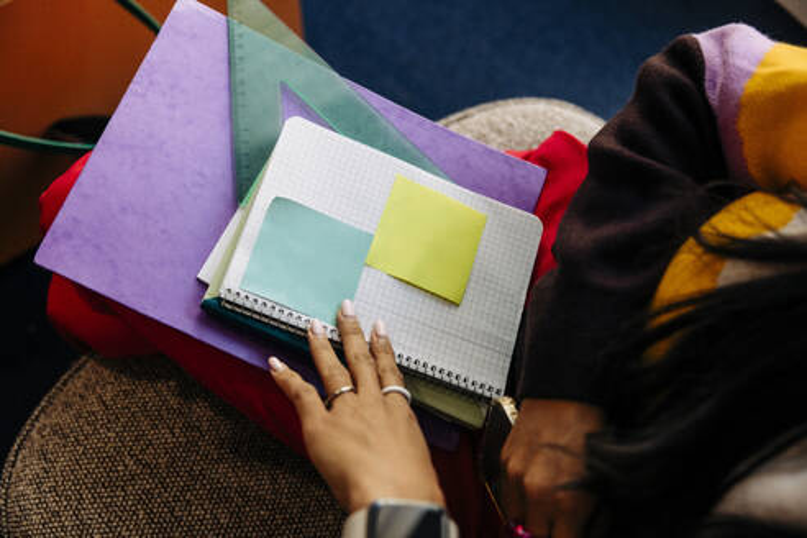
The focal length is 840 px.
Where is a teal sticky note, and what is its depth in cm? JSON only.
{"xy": [305, 259], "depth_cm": 62.3}
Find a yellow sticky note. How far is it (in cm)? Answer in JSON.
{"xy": [427, 240], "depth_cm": 65.0}
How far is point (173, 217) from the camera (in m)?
0.653
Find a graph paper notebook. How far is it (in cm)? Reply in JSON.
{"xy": [348, 220], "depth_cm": 63.8}
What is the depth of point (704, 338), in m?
0.545
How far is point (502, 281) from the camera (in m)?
0.664
